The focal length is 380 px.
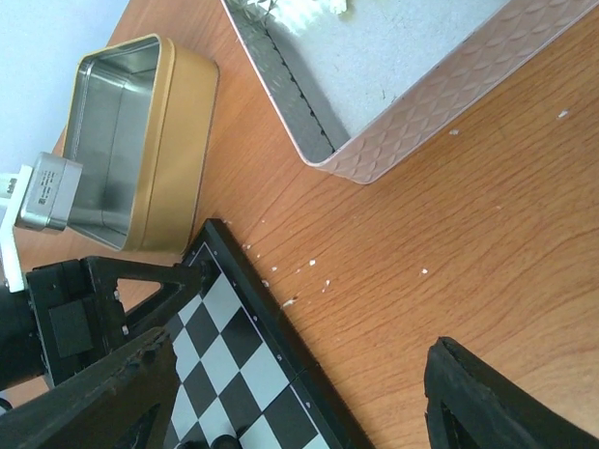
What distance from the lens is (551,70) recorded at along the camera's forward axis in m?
0.172

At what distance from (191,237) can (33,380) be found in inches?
16.86

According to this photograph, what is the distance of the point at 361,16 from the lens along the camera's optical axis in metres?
0.240

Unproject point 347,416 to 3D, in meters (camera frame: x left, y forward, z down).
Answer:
(-0.028, 0.217, 0.111)

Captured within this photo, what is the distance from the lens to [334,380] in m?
0.231

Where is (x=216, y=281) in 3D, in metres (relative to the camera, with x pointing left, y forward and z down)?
(0.062, 0.285, 0.043)

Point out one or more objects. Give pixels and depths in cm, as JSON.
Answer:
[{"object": "patterned silver tin", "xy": [415, 98], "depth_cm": 16.8}, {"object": "gold-sided tin", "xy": [135, 136], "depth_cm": 42.4}]

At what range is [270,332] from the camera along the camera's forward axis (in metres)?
0.247

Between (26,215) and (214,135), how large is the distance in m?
0.163

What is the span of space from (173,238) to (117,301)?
4.38 inches

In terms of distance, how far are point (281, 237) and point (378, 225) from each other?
0.249 ft

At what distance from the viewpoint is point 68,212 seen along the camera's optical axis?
0.219 metres

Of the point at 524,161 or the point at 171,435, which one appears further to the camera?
the point at 171,435

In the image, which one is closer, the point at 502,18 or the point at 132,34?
the point at 502,18

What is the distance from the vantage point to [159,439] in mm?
85

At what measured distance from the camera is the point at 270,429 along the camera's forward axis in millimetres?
239

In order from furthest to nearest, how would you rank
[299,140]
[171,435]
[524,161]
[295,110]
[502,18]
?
[171,435], [295,110], [299,140], [524,161], [502,18]

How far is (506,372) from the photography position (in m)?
0.174
